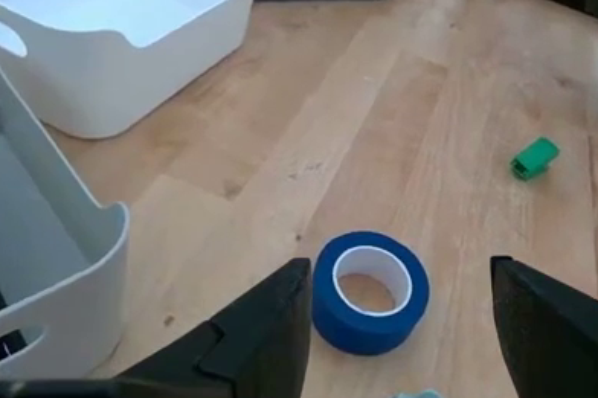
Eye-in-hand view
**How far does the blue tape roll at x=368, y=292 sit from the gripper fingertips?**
16.6 centimetres

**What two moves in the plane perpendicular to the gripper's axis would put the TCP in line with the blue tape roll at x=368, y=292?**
left 0.2 centimetres, then down 9.1 centimetres

